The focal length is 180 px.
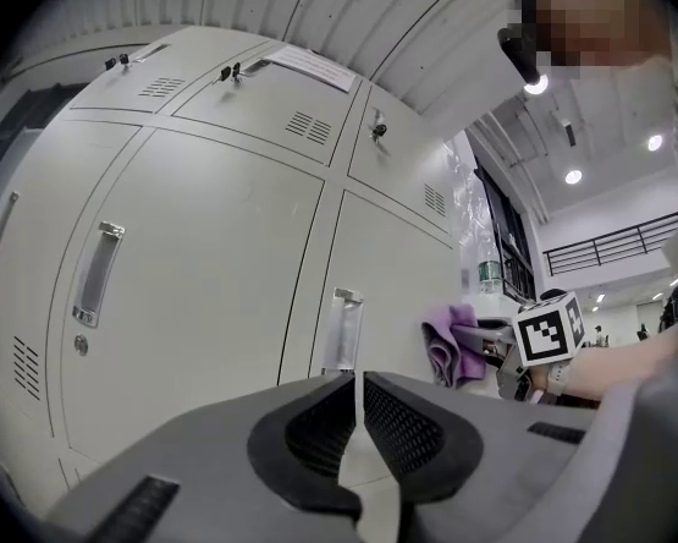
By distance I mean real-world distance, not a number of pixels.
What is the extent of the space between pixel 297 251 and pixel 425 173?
1.206ft

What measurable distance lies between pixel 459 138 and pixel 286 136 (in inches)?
115.00

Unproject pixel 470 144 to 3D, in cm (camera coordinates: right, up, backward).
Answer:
(250.4, 252.8, -267.8)

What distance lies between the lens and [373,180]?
0.970ft

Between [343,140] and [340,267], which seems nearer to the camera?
[340,267]

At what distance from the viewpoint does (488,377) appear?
0.861ft

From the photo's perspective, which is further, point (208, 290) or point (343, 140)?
point (343, 140)

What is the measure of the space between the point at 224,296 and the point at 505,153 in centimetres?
511.4

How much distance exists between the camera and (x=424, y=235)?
0.320 m

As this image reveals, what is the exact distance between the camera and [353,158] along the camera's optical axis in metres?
0.290

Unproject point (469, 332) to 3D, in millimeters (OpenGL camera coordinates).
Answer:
(200, -94, -235)

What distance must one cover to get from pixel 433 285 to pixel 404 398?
27.1cm

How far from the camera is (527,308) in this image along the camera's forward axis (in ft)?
0.579

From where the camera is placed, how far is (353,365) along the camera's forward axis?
0.210 metres

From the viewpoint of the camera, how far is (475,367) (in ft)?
0.731

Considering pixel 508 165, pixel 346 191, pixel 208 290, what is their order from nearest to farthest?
pixel 208 290
pixel 346 191
pixel 508 165

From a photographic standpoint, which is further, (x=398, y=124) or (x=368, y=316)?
(x=398, y=124)

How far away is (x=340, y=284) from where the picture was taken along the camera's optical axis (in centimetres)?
22.8

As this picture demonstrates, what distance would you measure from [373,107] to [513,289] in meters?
2.291

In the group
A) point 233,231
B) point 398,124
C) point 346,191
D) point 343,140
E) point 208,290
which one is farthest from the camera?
point 398,124

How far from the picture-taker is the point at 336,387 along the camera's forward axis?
0.087 meters

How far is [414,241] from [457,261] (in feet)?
0.453

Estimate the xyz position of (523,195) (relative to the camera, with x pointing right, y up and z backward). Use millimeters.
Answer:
(4599, 2019, -3176)
